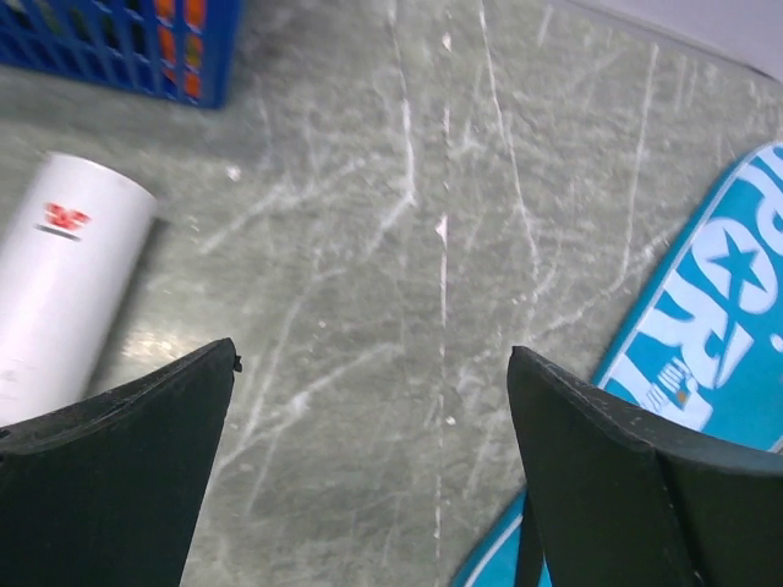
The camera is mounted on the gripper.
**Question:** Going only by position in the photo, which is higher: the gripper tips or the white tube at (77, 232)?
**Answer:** the white tube at (77, 232)

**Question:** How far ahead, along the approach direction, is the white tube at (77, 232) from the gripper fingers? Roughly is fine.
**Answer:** 11 cm

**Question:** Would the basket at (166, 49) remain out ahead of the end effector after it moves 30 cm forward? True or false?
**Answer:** false

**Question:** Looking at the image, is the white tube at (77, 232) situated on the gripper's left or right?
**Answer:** left

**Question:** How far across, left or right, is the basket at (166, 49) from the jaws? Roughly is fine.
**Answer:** 14 cm left

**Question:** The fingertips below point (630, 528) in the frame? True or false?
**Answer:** false

